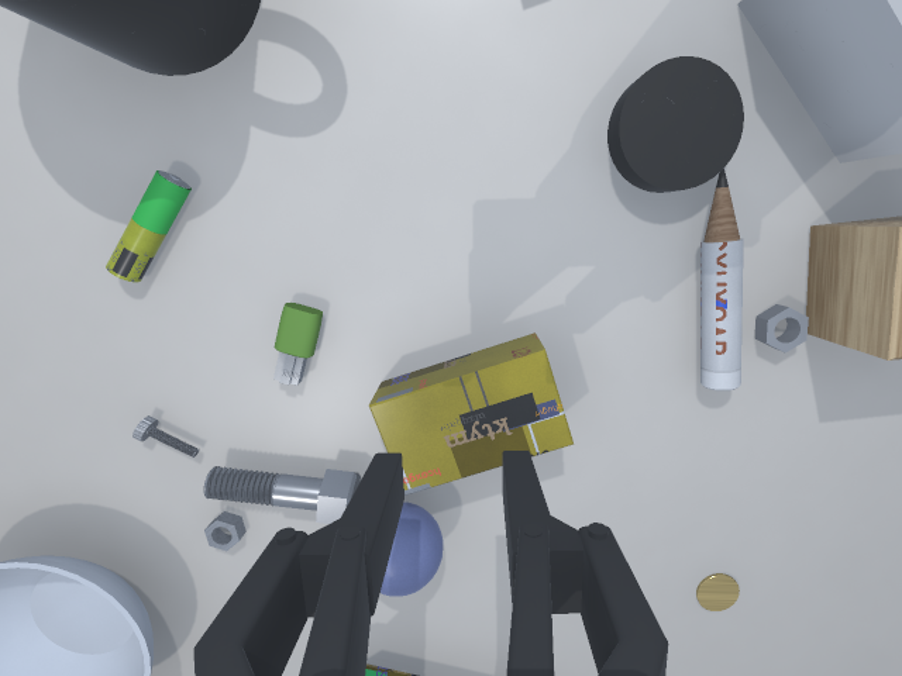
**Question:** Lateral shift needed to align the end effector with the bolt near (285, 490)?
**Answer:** Roughly 85 mm left for the bolt near (285, 490).

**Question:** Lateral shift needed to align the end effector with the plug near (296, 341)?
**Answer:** Roughly 76 mm left for the plug near (296, 341).

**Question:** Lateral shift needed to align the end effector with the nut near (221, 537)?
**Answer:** Roughly 127 mm left for the nut near (221, 537).

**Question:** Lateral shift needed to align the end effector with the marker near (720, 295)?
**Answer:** Roughly 117 mm right for the marker near (720, 295).

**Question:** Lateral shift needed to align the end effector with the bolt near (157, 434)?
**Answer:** Roughly 149 mm left for the bolt near (157, 434).

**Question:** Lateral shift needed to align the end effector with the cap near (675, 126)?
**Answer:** Roughly 90 mm right for the cap near (675, 126).

